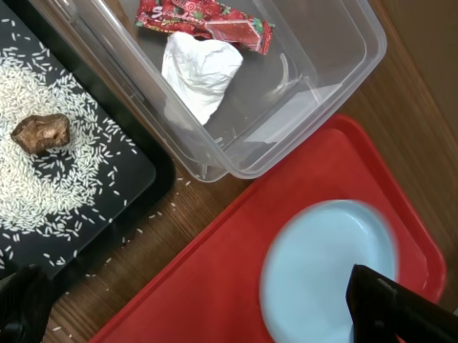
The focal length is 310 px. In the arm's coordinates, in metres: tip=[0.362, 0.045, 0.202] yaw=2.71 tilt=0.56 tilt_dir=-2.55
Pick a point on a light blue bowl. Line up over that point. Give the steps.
Light blue bowl: pixel (336, 237)
Going straight down, the gripper lands at: (129, 211)
Gap right in the image: about 0.241 m
Gap up in the image: about -0.039 m
Image right, in the arm's axes = (cos(yaw), sin(yaw)) = (cos(2.71), sin(2.71)) = (-0.908, 0.418)
Image up, in the arm's axes = (-sin(yaw), cos(yaw)) = (-0.418, -0.908)
Move = gap right * image right + gap up * image up = 0.241 * (-0.908, 0.418) + (-0.039) * (-0.418, -0.908) = (-0.203, 0.136) m
Goal = tip + move = (0.362, 0.045) + (-0.203, 0.136) = (0.159, 0.181) m
Distance to move = sqrt((-0.203)^2 + 0.136^2) = 0.244 m
Lined up already (within 0.02 m)? 0.244 >= 0.02, so no
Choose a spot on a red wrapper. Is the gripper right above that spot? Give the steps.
Red wrapper: pixel (204, 18)
Going straight down, the gripper lands at: (129, 211)
Gap right in the image: about 0.068 m
Gap up in the image: about 0.188 m
Image right, in the arm's axes = (cos(yaw), sin(yaw)) = (cos(2.71), sin(2.71)) = (-0.908, 0.418)
Image up, in the arm's axes = (-sin(yaw), cos(yaw)) = (-0.418, -0.908)
Move = gap right * image right + gap up * image up = 0.068 * (-0.908, 0.418) + 0.188 * (-0.418, -0.908) = (-0.140, -0.142) m
Goal = tip + move = (0.362, 0.045) + (-0.140, -0.142) = (0.222, -0.097) m
Distance to move = sqrt((-0.140)^2 + (-0.142)^2) = 0.199 m
Lined up (within 0.02 m)? 0.199 >= 0.02, so no
